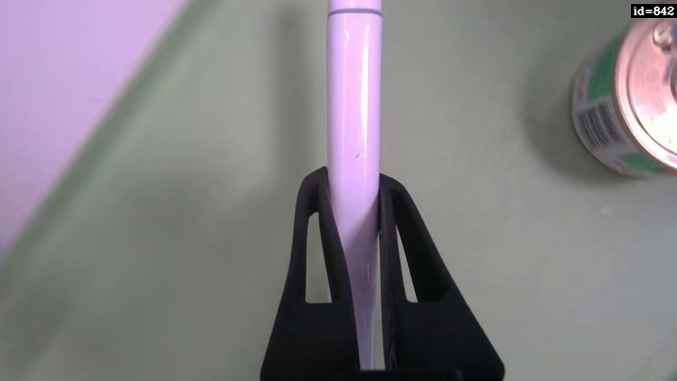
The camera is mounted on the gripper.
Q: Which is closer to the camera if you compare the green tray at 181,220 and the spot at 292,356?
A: The spot at 292,356
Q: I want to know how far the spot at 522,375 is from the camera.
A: About 16.4 centimeters
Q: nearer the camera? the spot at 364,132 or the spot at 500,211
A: The spot at 364,132
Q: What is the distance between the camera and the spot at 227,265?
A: About 18.0 centimeters
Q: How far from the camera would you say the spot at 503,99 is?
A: About 16.8 centimeters
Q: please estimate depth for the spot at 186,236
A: About 18.2 centimeters
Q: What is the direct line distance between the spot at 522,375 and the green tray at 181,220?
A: About 16.8 centimeters
